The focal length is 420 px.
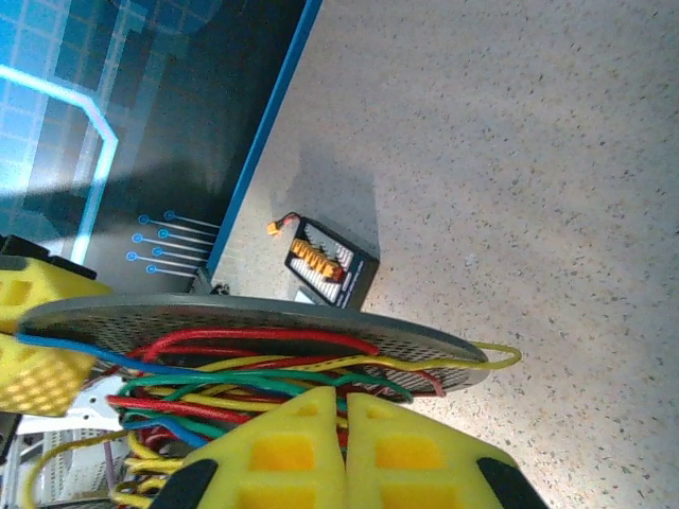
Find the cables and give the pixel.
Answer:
(213, 387)

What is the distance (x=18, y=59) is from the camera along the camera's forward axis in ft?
1.775

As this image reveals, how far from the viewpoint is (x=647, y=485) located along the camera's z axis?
226mm

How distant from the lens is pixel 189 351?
0.139 metres

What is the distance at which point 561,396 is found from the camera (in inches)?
10.55

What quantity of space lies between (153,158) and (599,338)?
2.179 ft

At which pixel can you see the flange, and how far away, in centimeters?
(265, 316), 11.3 centimeters

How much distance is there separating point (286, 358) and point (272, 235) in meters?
0.479

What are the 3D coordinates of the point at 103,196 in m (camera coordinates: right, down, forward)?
(-0.384, -0.100, 0.666)

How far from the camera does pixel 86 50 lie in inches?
22.44

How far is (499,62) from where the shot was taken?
13.97 inches

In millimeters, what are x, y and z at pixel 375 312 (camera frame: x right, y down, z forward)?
(34, 53, 414)

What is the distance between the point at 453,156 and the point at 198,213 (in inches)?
20.78

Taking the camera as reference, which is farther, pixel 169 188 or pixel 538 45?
pixel 169 188

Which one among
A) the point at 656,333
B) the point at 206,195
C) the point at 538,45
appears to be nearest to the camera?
the point at 656,333

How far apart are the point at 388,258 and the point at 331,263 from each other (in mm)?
69

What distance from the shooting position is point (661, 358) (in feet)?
0.759

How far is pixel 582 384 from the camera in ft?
0.851
